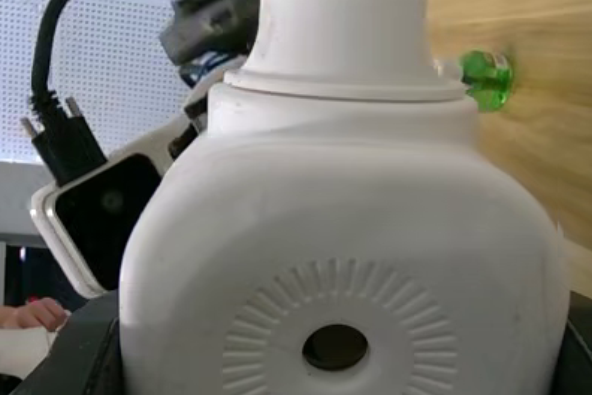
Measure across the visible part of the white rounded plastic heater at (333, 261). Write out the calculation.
True size ≈ 5.4 cm
Opposite edges: (124, 261), (562, 261)
Apparent size = 562 - 124 = 438 px
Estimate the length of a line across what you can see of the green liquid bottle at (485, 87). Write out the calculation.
True size ≈ 4.4 cm
Opposite edges: (485, 51), (485, 109)
Apparent size = 109 - 51 = 58 px
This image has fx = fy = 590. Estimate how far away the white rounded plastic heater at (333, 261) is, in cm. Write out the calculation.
Depth = focal length · true size / apparent size = 590 · 5.4 / 438 = 7.3 cm
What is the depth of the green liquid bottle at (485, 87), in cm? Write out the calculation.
Depth = focal length · true size / apparent size = 590 · 4.4 / 58 = 44.8 cm
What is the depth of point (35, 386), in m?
0.069
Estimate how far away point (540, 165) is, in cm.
38.1
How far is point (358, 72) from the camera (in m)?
0.072
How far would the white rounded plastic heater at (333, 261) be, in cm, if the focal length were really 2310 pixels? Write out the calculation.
Depth = focal length · true size / apparent size = 2310 · 5.4 / 438 = 28.5 cm
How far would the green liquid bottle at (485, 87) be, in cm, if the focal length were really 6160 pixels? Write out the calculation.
Depth = focal length · true size / apparent size = 6160 · 4.4 / 58 = 467.3 cm
